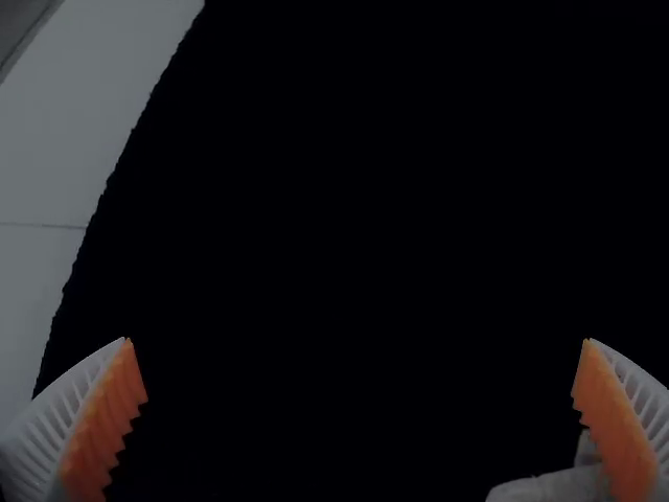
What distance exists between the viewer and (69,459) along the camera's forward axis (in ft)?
0.270

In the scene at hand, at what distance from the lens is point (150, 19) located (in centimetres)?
42.9

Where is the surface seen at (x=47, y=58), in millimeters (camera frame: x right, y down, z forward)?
(-287, -184, 413)

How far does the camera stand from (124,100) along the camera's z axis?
1.208ft

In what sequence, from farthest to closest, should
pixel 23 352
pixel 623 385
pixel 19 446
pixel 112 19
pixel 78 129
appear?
1. pixel 112 19
2. pixel 78 129
3. pixel 23 352
4. pixel 623 385
5. pixel 19 446

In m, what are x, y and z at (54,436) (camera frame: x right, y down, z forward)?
(-0.056, 0.031, 0.084)

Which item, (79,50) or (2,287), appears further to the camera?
(79,50)

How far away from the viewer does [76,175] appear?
33.2cm

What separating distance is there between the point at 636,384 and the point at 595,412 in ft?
0.044

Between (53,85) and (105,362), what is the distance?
38.7cm

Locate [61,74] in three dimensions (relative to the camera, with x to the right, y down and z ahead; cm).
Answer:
(-25.5, -15.7, 39.5)

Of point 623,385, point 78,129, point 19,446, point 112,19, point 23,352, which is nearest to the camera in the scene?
point 19,446

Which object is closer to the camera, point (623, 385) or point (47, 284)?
point (623, 385)

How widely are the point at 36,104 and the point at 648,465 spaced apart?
1.512 feet

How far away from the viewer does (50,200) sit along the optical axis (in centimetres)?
32.2

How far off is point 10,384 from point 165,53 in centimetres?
27.3

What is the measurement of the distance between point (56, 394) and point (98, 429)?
0.011 meters

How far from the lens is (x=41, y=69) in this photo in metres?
0.403

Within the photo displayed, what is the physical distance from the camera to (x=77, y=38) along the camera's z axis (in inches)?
16.74

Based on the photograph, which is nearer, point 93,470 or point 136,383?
point 93,470

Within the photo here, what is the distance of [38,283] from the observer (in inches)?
11.39

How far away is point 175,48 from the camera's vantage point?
0.400m

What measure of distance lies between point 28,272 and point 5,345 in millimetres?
50
